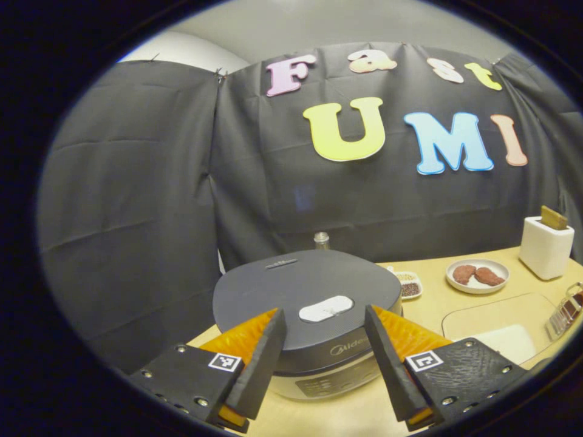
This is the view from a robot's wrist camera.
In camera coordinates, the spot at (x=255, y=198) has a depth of 86.4 centimetres.
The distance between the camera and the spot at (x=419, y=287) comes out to 39.2 centimetres.
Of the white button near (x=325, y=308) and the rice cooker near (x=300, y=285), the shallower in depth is the white button.
